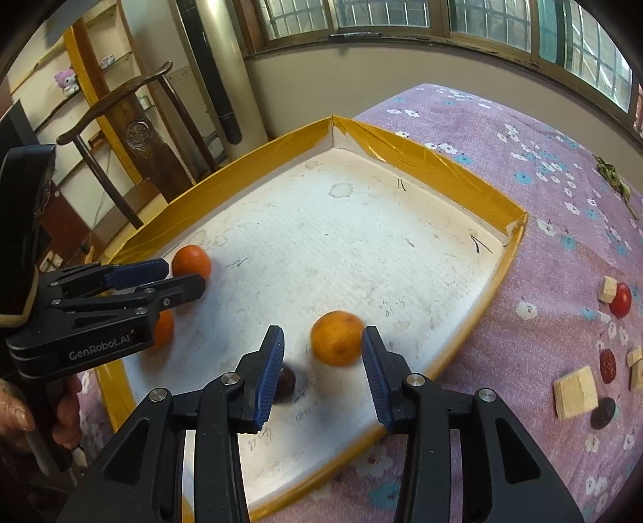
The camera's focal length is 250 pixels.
Measured from the camera, the deep orange mandarin at column 192, row 261 is 16.6 centimeters away.
Seen from the camera, the paler mandarin at column 337, row 342 lies at a depth of 12.3 centimeters.
From the camera's viewpoint, the farther of the dark round fruit at column 285, row 384 and pixel column 166, row 100 is pixel column 166, row 100.
Going straight from pixel column 237, row 398 to the dark round fruit at column 285, row 384 covers 5.6 centimeters.
The paler mandarin at column 337, row 342 lies at a distance from the deep orange mandarin at column 192, row 261 of about 12.0 centimeters.
The image puts pixel column 127, row 268 at a depth of 14.8 centimeters.
Going straight from pixel column 530, row 254 to pixel column 482, row 283 covers 7.0 centimeters.
